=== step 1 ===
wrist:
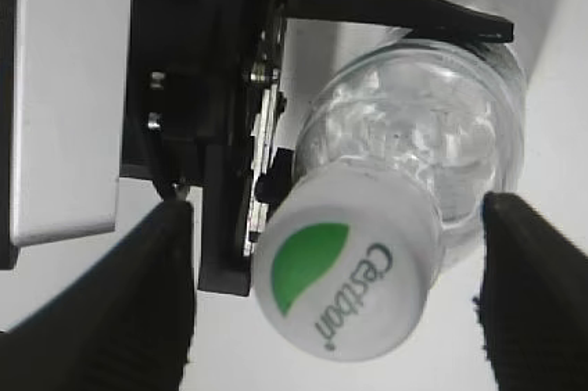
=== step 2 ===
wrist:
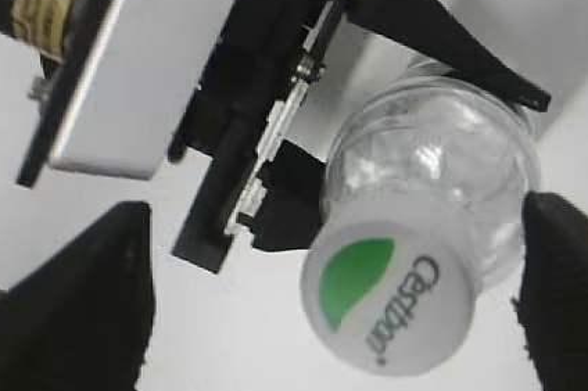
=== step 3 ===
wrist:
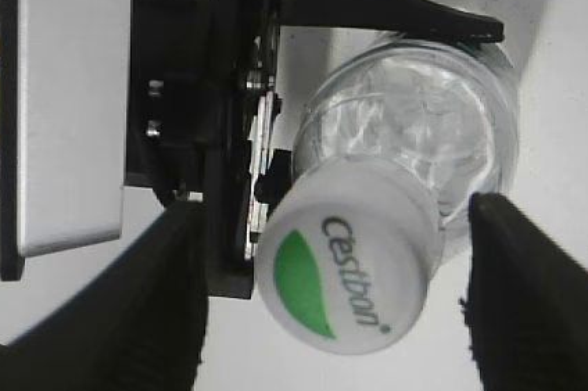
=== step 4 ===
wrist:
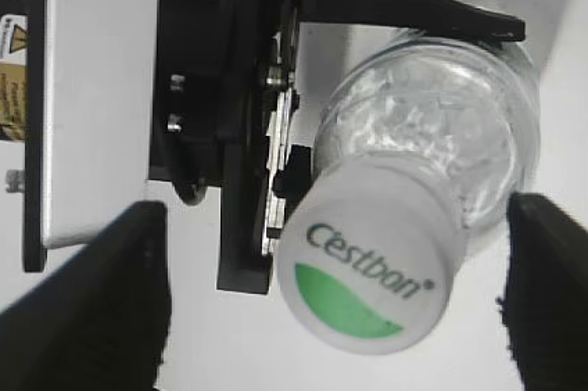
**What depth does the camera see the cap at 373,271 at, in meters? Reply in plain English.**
The cap at 373,271 appears at a camera distance of 0.116 m.

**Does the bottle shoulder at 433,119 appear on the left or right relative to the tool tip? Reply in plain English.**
For alignment with the bottle shoulder at 433,119, the direction of travel is right.

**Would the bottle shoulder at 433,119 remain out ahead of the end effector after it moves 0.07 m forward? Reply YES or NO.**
NO

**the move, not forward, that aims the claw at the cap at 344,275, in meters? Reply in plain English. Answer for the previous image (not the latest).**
The alignment correction needed for the cap at 344,275 in the tool frame is 0.001 m right and 0.001 m down.

